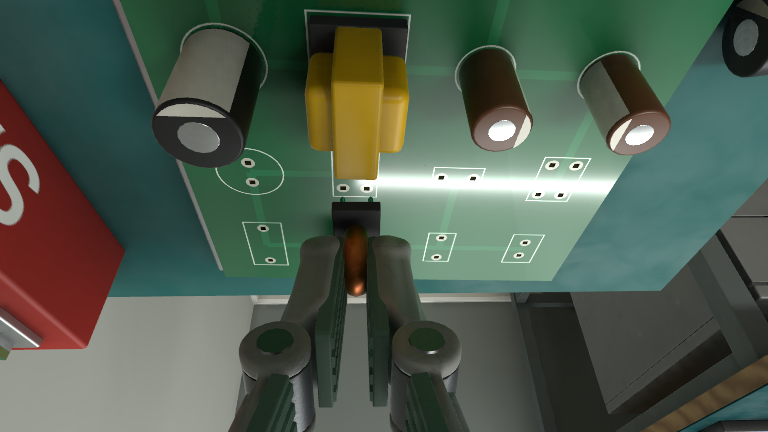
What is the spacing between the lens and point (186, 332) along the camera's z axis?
3.540 ft

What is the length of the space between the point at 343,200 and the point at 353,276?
0.027m

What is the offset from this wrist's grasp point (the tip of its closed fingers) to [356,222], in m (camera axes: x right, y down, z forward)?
(0.000, -0.021, 0.011)

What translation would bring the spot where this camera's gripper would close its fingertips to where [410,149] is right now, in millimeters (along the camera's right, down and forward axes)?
(17, -46, 27)

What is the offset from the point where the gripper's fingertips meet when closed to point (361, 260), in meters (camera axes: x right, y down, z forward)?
(0.002, -0.011, -0.002)

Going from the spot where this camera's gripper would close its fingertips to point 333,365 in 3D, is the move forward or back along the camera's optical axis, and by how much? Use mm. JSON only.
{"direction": "back", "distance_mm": 27}

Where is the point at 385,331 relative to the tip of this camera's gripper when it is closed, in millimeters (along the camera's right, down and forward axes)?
(9, 2, -31)

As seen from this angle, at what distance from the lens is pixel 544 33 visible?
0.422ft

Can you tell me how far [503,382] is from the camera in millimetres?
1534

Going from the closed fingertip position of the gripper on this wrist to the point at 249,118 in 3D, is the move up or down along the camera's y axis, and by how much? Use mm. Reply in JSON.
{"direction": "up", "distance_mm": 48}

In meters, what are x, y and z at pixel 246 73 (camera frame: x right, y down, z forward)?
(-0.036, -0.037, 0.122)

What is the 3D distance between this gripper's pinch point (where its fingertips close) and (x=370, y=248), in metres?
0.014

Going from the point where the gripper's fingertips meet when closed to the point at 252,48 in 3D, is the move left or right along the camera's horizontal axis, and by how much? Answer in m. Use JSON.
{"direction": "left", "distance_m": 0.028}

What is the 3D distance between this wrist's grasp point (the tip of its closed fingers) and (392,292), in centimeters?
2.2

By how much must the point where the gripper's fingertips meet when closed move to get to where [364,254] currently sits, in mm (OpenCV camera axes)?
(3, -12, -1)

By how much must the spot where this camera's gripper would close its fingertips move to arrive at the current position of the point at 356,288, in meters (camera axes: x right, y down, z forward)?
(0.000, -0.002, 0.001)

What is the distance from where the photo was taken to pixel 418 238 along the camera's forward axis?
0.662ft

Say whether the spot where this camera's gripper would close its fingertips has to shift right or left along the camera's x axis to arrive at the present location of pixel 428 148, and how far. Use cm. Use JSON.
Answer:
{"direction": "right", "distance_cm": 2.4}
